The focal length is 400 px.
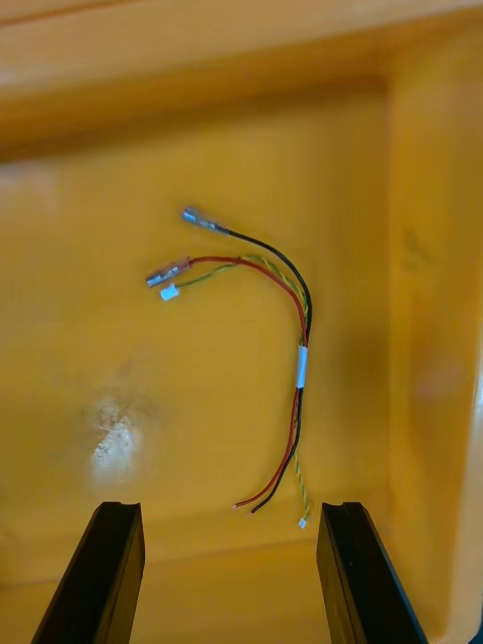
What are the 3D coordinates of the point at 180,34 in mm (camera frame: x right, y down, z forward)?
(-13, -69, 94)

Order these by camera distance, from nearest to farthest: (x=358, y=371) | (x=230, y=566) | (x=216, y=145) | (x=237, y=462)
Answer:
1. (x=216, y=145)
2. (x=358, y=371)
3. (x=237, y=462)
4. (x=230, y=566)

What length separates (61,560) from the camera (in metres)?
0.266

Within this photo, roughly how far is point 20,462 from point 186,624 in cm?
14.0

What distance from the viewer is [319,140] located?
0.540ft

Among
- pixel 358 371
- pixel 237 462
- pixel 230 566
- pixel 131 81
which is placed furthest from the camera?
pixel 230 566

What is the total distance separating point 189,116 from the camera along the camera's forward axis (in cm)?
15.8

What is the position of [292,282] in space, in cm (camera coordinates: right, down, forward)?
(2.8, -1.9, 19.0)

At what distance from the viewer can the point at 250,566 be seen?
26.2 cm

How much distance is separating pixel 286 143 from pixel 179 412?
0.145m

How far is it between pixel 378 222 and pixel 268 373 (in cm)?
9.2

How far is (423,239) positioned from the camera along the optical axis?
0.161 m

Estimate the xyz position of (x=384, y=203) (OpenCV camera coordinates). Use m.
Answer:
(0.068, -0.053, 0.177)

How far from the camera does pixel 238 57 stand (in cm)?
10.0

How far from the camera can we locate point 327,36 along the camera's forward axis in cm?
9.7

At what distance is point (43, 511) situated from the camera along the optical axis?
0.804 feet

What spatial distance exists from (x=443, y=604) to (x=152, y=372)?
19.0cm

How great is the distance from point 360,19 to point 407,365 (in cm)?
14.9

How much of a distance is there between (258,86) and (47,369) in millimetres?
163

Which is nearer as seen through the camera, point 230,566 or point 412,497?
point 412,497

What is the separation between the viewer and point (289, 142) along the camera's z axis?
0.164 metres

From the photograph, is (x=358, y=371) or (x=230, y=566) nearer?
(x=358, y=371)
